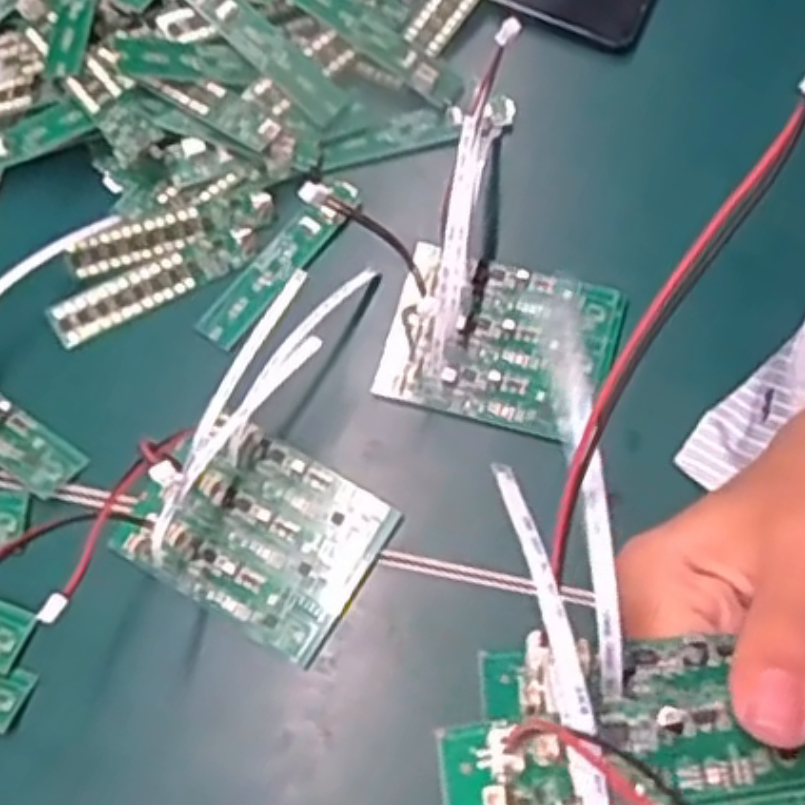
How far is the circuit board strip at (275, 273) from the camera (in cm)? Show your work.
Edges: (349, 184), (208, 340)
Actual size ≈ 8.6 cm
Size in the image = √((349 - 208)² + (340 - 184)²) = 210 px
Focal length ≈ 1080 px
Depth = focal length × actual size / size in the image = 1080 × 8.6 / 210 = 44.2 cm
